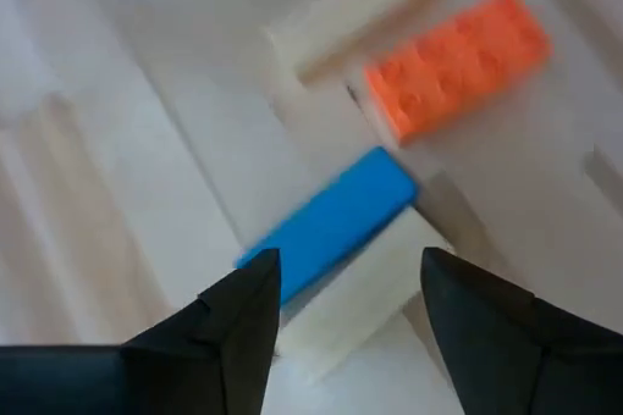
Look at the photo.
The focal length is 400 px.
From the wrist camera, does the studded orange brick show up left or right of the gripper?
Right.

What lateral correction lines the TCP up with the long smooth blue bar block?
Left: 0.4 centimeters.

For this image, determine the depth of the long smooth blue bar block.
Approx. 15.6 centimeters.

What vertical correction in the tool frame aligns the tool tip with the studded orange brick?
Up: 5.3 centimeters.

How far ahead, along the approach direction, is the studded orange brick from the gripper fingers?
Approx. 6.1 centimeters.

